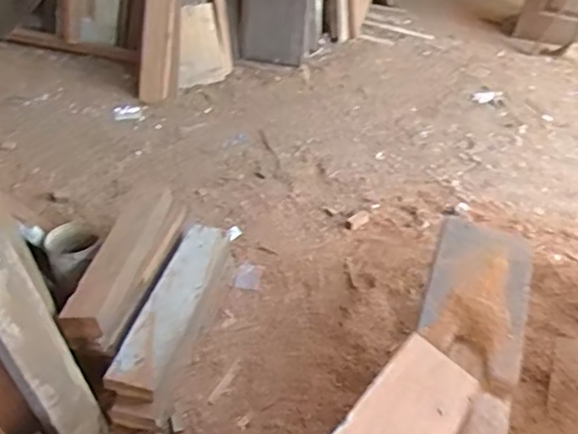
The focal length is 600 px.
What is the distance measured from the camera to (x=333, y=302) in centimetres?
192.6

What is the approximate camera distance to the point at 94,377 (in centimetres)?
163.4

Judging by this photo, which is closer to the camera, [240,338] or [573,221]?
[240,338]

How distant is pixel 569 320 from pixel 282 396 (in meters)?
0.84

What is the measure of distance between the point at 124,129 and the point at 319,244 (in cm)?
109.6

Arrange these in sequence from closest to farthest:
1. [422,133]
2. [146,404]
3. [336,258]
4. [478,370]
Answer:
[478,370] → [146,404] → [336,258] → [422,133]

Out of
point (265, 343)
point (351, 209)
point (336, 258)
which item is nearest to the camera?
point (265, 343)

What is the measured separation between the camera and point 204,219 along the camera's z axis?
2.32 metres

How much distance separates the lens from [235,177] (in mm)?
2532

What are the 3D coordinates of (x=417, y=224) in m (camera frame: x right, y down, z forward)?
(0.503, 0.028, 2.350)

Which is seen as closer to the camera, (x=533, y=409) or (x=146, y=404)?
(x=533, y=409)

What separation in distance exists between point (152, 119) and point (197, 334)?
131.7 centimetres

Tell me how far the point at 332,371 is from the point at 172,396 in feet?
1.50

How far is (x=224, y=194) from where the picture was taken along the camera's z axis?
2416 mm

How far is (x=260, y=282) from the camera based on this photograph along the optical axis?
6.809 ft

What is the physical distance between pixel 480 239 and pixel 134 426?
97.6 cm

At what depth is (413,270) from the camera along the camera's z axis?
2018mm

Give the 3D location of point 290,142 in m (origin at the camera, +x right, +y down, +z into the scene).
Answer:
(0.008, -0.341, 2.767)

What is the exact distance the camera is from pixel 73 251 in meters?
1.85

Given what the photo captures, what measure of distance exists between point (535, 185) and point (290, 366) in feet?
4.96

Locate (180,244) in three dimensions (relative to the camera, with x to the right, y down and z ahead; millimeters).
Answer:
(-350, 88, 1947)

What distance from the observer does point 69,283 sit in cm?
184.0

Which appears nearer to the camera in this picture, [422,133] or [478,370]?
[478,370]
